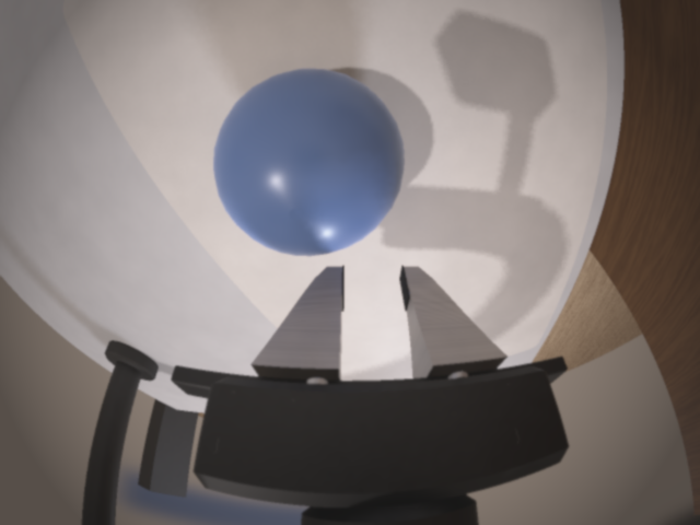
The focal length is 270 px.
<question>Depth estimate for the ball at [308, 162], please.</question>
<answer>Somewhere near 6.1 cm.</answer>
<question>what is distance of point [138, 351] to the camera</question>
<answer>Approximately 28.4 cm.</answer>
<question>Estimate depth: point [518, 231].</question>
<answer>Around 15.6 cm.</answer>
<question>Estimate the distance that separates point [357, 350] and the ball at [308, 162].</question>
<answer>They're about 22.6 cm apart.</answer>
